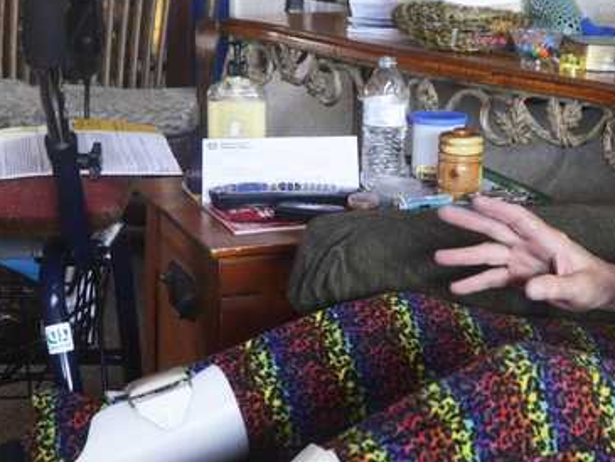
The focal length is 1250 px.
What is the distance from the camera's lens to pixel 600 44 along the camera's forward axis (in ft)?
6.81

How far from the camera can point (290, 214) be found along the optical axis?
169cm

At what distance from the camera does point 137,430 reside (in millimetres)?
1338

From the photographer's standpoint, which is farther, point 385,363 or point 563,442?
point 385,363

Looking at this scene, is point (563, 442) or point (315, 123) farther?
point (315, 123)

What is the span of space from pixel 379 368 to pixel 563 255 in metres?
0.27

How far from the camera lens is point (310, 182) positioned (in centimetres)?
178

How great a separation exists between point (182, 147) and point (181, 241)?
3.79 feet

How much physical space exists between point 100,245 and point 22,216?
0.10 meters

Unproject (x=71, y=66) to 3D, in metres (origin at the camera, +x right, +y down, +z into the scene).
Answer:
(-0.25, -0.17, 1.35)

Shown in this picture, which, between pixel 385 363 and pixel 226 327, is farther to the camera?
pixel 226 327

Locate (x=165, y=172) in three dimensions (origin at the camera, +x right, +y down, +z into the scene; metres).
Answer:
(-0.20, -0.08, 1.82)

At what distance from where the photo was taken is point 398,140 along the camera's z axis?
1941 millimetres

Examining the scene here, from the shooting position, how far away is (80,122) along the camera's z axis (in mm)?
2084

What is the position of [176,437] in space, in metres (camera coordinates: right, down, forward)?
(-0.14, 0.22, 1.34)

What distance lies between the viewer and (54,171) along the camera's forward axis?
147cm

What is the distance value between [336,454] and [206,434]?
28 cm

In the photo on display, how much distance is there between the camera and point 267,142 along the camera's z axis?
180 centimetres

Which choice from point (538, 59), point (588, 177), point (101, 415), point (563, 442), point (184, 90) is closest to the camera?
point (563, 442)

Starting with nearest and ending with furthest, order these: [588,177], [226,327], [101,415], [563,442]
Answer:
[563,442] → [101,415] → [226,327] → [588,177]

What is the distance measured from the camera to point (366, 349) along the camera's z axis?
1388mm

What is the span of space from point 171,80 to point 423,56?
1984 mm

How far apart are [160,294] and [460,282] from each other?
619mm
